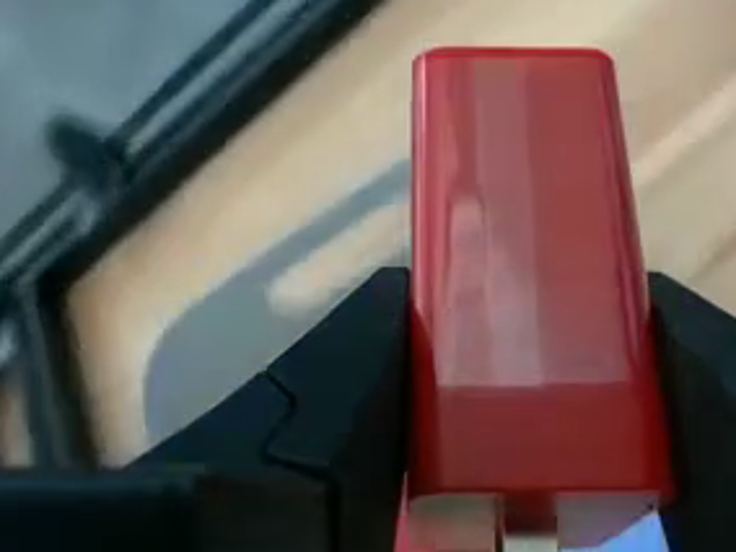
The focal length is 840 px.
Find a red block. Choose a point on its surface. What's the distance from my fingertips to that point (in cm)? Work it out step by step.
Where the fingertips would meet: pixel (518, 308), depth ≈ 11.0 cm
Red block: pixel (540, 441), depth ≈ 8.4 cm
Forward = object depth − fingertip depth = 8.4 − 11.0 = -2.6 cm
Right of the fingertips ≈ 0.0 cm
Down from the fingertips ≈ 0.9 cm
Distance = √(forward² + right² + down²) = √((-2.6)² + 0.0² + 0.9²) = 2.8 cm
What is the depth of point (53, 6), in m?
2.286
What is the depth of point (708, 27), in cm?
29.5
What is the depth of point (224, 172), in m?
0.386
